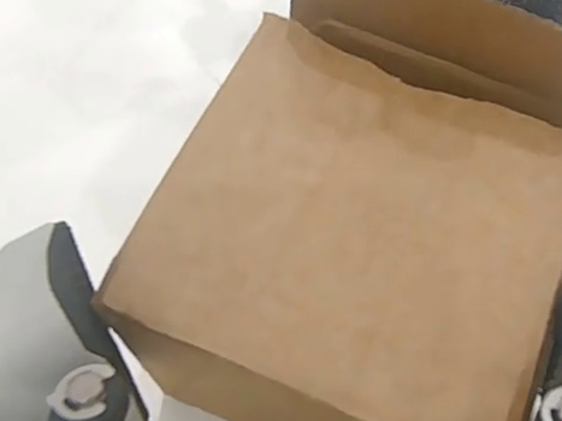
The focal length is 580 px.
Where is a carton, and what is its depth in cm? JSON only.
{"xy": [362, 268], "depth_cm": 10.5}
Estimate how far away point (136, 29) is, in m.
0.27
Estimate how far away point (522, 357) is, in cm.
10.3
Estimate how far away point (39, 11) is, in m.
0.26
